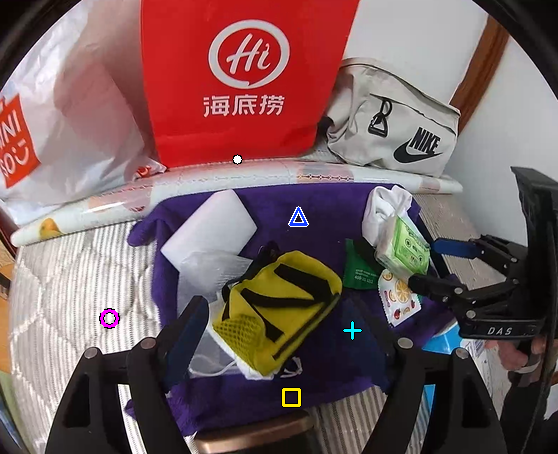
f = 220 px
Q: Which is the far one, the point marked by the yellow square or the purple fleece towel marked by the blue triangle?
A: the purple fleece towel marked by the blue triangle
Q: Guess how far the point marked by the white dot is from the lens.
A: roughly 11.4in
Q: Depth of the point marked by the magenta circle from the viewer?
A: roughly 5.9in
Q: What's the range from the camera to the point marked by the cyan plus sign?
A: roughly 3.6in
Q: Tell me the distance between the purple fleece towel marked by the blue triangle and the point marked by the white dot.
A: roughly 4.8in
